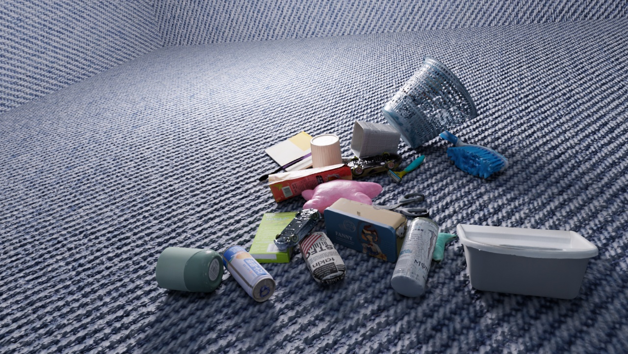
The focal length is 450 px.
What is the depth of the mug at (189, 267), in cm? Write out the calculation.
Opposite edges: (155, 267), (223, 272)
True span across the view ~ 13.4 cm
Span in pixels = sqrt((223 - 155)**2 + (272 - 267)**2) = 68 px
Depth = focal length * true span / span in pixels = 450 * 13.4 / 68 = 88.7 cm
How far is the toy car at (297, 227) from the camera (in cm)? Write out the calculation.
Opposite edges: (317, 209), (279, 250)
True span across the view ~ 11.7 cm
Span in pixels = sqrt((317 - 279)**2 + (250 - 209)**2) = 56 px
Depth = focal length * true span / span in pixels = 450 * 11.7 / 56 = 94.0 cm
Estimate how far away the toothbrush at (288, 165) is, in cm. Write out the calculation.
Opposite edges: (258, 180), (311, 153)
True span across the view ~ 16.8 cm
Span in pixels = sqrt((311 - 258)**2 + (180 - 153)**2) = 59 px
Depth = focal length * true span / span in pixels = 450 * 16.8 / 59 = 128.1 cm
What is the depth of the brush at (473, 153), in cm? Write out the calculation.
Opposite edges: (439, 135), (508, 163)
True span across the view ~ 20.2 cm
Span in pixels = sqrt((508 - 439)**2 + (163 - 135)**2) = 74 px
Depth = focal length * true span / span in pixels = 450 * 20.2 / 74 = 122.8 cm
